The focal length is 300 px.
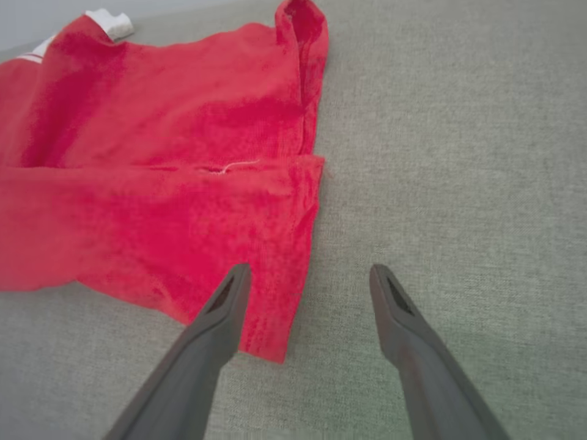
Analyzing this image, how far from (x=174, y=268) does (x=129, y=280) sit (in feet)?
0.078

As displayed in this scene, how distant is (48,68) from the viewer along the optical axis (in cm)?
23.3

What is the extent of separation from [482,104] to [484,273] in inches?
4.13

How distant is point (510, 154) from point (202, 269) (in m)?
0.180

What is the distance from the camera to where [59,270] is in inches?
6.87

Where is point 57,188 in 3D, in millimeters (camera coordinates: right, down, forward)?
(-147, -20, 188)

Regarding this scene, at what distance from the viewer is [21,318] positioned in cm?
20.3

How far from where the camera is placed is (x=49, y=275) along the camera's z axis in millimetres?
175

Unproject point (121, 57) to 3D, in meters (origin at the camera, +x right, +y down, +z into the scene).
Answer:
(-0.151, -0.143, 0.265)

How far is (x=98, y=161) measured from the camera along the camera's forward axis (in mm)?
221

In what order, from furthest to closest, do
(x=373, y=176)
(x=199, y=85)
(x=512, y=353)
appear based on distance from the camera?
(x=199, y=85), (x=373, y=176), (x=512, y=353)

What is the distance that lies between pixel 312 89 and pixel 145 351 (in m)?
0.188

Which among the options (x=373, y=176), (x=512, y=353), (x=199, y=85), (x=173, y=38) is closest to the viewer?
(x=512, y=353)

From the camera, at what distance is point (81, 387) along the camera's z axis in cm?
17.4

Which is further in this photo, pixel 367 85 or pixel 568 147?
pixel 367 85

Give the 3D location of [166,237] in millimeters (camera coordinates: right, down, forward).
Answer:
(-73, 10, 175)

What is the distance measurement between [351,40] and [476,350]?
219 mm

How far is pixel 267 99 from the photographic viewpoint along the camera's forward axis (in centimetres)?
18.6

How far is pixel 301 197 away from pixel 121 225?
0.108 m

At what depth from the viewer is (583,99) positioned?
0.164 metres

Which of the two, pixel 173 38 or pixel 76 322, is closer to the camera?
pixel 76 322

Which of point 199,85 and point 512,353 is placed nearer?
point 512,353

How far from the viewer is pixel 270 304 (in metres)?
0.147
